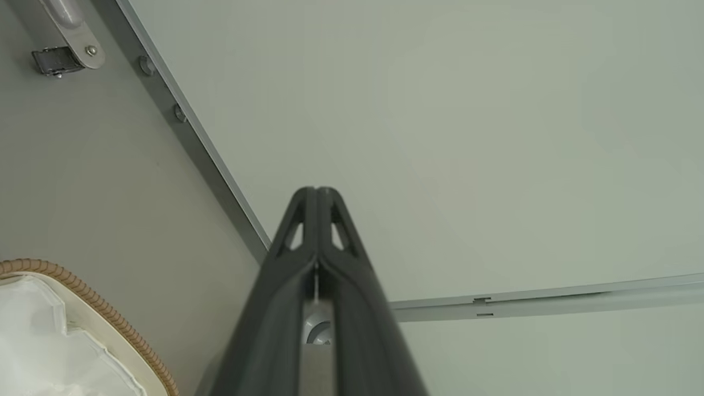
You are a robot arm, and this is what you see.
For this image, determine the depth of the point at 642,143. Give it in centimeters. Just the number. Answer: 60
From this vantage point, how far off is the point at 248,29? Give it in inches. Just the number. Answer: 22
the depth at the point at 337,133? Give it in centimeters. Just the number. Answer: 64
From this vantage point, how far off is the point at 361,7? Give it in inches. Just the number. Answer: 21
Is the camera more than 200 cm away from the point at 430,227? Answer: No.
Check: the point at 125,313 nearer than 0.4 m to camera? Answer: No.
